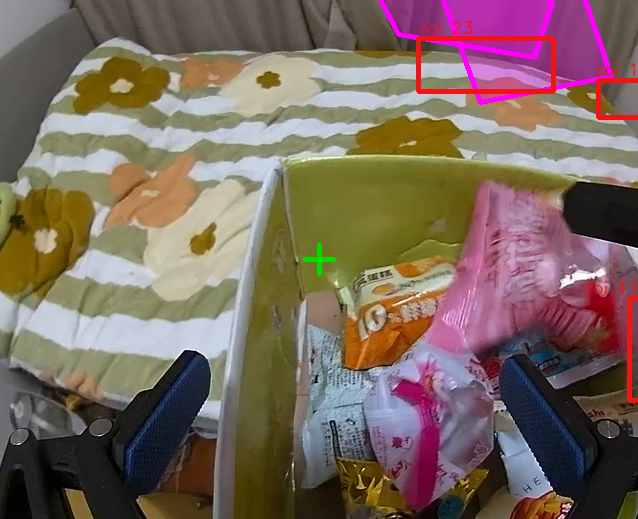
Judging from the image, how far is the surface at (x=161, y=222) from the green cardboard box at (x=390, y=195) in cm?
56.2 centimetres
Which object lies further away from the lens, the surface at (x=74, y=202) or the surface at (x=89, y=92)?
the surface at (x=89, y=92)
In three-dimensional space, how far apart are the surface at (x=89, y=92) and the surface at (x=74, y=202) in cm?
41.8 centimetres
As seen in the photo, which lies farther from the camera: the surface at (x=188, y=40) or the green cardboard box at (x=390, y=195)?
the surface at (x=188, y=40)
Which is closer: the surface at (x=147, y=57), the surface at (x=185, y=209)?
the surface at (x=185, y=209)
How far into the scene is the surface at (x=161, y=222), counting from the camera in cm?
65.6 centimetres
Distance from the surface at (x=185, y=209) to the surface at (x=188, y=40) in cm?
82.2 centimetres
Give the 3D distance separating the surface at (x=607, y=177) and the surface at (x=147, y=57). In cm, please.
146.9 centimetres
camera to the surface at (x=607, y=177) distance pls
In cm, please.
65.2 centimetres
